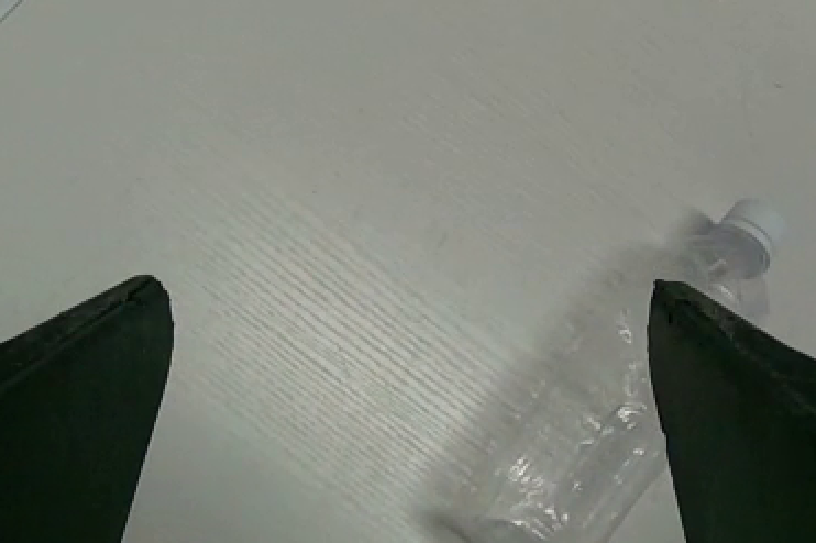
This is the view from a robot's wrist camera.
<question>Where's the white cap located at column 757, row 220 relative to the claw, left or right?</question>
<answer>right</answer>
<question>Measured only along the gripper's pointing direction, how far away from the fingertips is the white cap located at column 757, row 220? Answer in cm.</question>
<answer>17.5</answer>
